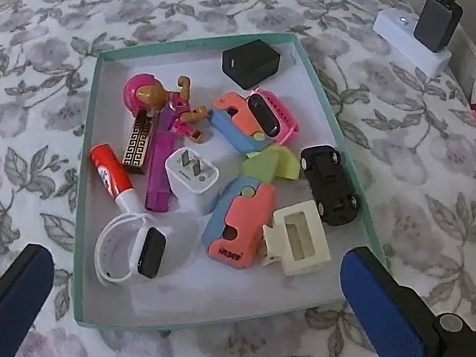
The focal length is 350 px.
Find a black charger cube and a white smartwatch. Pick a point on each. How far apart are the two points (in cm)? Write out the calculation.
Black charger cube: pixel (249, 63), depth ≈ 36.3 cm
White smartwatch: pixel (148, 243), depth ≈ 25.0 cm
Gap in the image plane ≈ 18.4 cm
Depth gap = 36.3 - 25.0 = 11.3 cm
Total distance = √(gap in the image plane² + depth gap²) = √(18.4² + 11.3²) = 21.6 cm
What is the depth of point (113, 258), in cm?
27.3
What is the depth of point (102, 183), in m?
0.31
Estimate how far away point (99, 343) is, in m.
0.23
